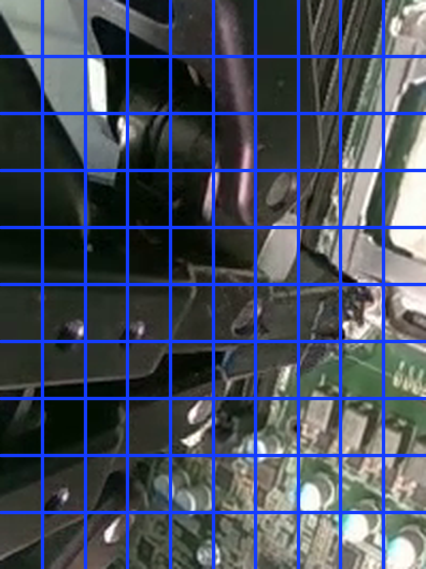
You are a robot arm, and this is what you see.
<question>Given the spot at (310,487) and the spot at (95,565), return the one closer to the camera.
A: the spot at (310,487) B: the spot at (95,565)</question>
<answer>B</answer>
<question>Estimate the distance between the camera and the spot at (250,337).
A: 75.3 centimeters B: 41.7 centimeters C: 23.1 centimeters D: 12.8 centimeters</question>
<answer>D</answer>
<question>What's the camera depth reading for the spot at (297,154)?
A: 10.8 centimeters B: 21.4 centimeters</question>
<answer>A</answer>
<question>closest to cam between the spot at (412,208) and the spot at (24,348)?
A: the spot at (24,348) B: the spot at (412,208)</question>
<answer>A</answer>
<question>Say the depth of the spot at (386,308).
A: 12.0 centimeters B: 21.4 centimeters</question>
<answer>B</answer>
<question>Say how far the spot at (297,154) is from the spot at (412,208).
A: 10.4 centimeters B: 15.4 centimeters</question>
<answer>A</answer>
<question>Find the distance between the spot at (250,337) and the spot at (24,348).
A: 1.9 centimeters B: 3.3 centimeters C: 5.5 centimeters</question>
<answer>C</answer>
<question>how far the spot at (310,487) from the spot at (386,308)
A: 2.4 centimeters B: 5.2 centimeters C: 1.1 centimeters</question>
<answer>B</answer>
